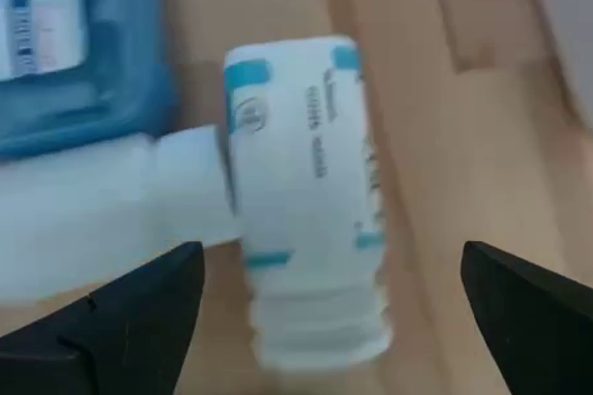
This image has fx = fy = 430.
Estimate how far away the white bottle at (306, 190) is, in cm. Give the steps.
Physical span ≈ 8.2 cm
Edges: (287, 42), (330, 367)
Span in the image = sqrt((330 - 287)^2 + (367 - 42)^2) = 328 px
Distance from the camera = focal length * physical span / span in the image = 430 * 8.2 / 328 = 10.7 cm
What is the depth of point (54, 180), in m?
0.111
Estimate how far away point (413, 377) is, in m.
0.143
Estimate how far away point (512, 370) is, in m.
0.087
